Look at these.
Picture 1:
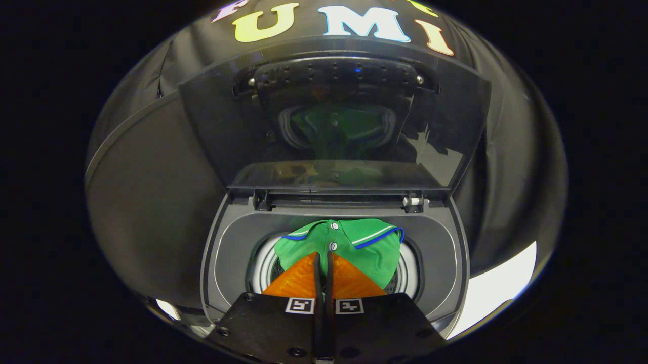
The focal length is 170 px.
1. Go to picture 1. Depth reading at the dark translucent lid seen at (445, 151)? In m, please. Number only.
0.164
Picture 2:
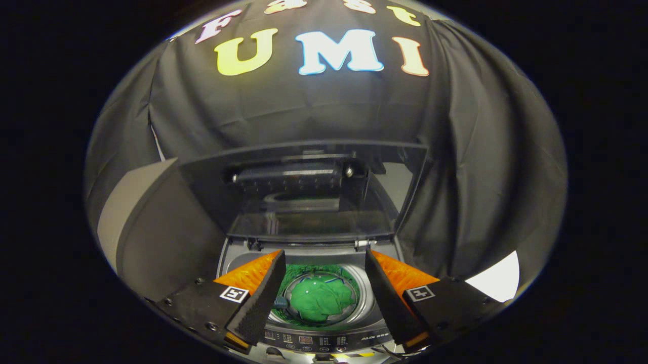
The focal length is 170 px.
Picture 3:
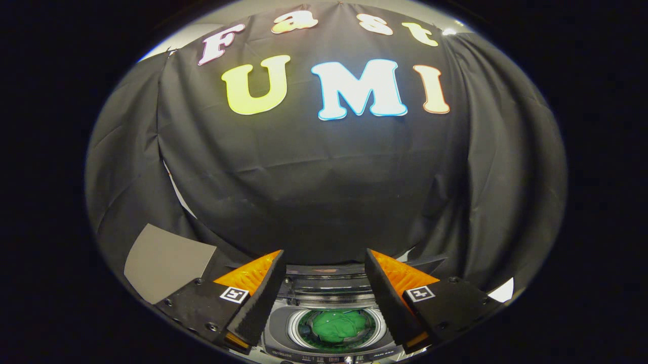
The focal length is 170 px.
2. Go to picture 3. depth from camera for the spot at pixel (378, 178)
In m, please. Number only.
0.722
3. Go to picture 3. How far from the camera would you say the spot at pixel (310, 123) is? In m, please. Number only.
0.622
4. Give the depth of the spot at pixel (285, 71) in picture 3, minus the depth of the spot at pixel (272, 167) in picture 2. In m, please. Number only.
0.315
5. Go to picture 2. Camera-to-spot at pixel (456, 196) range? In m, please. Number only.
0.612
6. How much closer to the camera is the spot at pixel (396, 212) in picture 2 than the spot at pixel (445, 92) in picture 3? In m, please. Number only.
0.236
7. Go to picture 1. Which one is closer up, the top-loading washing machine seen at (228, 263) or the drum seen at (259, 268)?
top-loading washing machine
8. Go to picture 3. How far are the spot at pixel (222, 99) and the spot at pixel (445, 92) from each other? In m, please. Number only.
1.042
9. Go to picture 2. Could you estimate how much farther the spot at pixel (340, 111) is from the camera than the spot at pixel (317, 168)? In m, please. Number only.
0.452
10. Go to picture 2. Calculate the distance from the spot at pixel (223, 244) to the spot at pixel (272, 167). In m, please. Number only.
0.278
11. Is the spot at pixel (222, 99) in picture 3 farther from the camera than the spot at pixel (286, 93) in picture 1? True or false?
true
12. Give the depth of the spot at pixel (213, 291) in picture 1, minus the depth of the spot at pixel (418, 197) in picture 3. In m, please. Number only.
-0.662
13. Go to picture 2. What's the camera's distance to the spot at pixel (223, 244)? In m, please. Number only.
0.308
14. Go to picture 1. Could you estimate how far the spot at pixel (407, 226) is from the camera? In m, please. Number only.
0.230
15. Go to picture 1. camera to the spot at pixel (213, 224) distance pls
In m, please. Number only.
0.206
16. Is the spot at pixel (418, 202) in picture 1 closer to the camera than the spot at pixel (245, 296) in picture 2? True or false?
false
